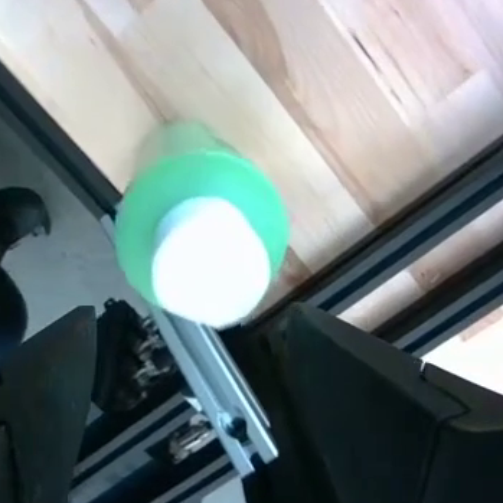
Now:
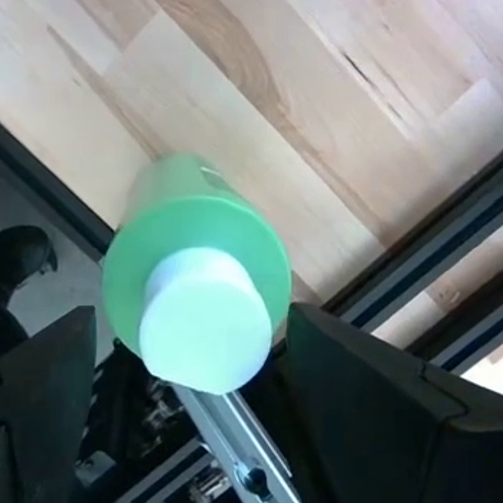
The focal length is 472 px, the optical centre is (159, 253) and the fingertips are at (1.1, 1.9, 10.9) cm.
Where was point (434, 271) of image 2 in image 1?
[416, 252]
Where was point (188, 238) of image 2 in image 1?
[198, 191]
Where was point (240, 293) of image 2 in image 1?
[245, 239]
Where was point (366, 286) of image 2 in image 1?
[353, 260]
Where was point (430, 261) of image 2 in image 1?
[413, 242]
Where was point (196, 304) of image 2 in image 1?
[205, 247]
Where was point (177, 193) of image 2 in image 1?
[192, 151]
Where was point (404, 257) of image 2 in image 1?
[390, 236]
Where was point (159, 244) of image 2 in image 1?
[171, 192]
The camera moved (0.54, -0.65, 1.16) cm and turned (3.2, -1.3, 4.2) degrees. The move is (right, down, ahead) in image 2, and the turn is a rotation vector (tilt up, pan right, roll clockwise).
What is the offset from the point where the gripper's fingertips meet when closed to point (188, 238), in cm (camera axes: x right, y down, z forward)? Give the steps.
In image 1: (198, 191)
Lens distortion: small
With the camera's turn undone = (198, 191) rotated by (-3.2, 1.3, -4.2) degrees = (205, 214)
Shift in y = 214 - 238 = -24 px
Pixels from centre = 214 - 253 = -39 px
Depth = (focal length · move down - pixels from centre · move ahead) / shift = (472 · (-0.65) - (-39) · 1.16) / (-24) = (-306.8 - (-45.24)) / (-24) = -261.56 / (-24) = 10.9 cm
Right of the camera = (x - centre x) · depth / focal length = (188 - 159) · 10.9 / 472 = 0.7 cm
Down from the camera = (y - centre y) · depth / focal length = (238 - 253) · 10.9 / 472 = -0.3 cm
From the fingertips = (right, down, depth) - fingertips = (0.7, -0.3, 10.9) - (1.1, 1.9, 10.9) = (-0.4, -2.2, 0.0) cm
Between the fingers? no
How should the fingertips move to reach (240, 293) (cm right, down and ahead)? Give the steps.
In image 1: (245, 239)
Lens distortion: small
With the camera's turn undone = (245, 239) rotated by (-3.2, 1.3, -4.2) degrees = (256, 259)
Shift in y = 259 - 293 = -34 px
Pixels from centre = 259 - 253 = 6 px
Depth = (focal length · move down - pixels from centre · move ahead) / shift = (472 · (-0.65) - 6 · 1.16) / (-34) = (-306.8 - 6.96) / (-34) = -313.76 / (-34) = 9.2 cm
Right of the camera = (x - centre x) · depth / focal length = (240 - 159) · 9.2 / 472 = 1.6 cm
Down from the camera = (y - centre y) · depth / focal length = (293 - 253) · 9.2 / 472 = 0.8 cm
From the fingertips = (right, down, depth) - fingertips = (1.6, 0.8, 9.2) - (1.1, 1.9, 10.9) = (0.5, -1.1, -1.7) cm
Between the fingers? maybe
